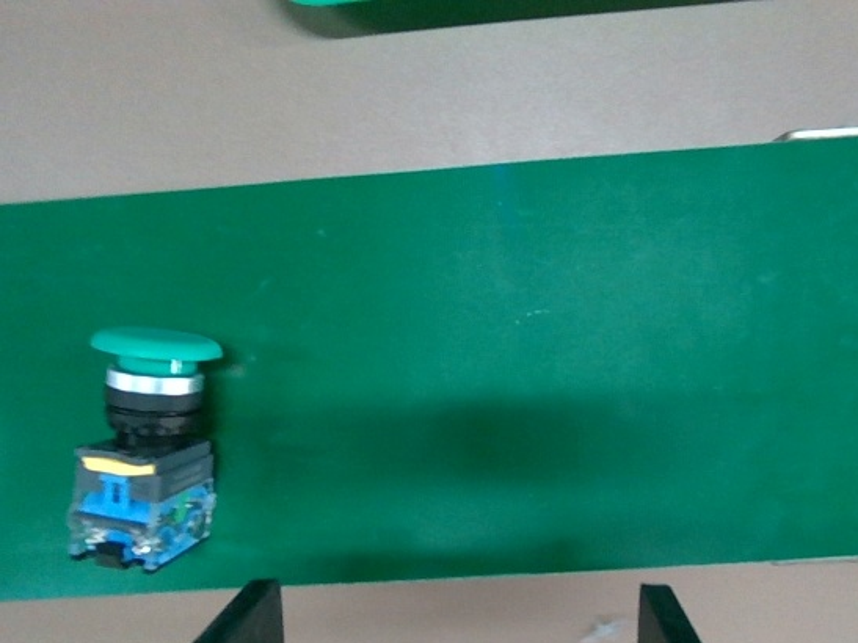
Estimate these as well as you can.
Aligning with the long dark-green conveyor belt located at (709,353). Lateral correction? Vertical correction? Roughly is fine.
8 centimeters right, 6 centimeters up
Compute the x-y correction (gripper frame, no approach) needed to point the gripper at the green-capped button. Roughly is fine.
11 centimeters left, 6 centimeters up
Depth reading at the long dark-green conveyor belt? Roughly is fine.
21 centimeters
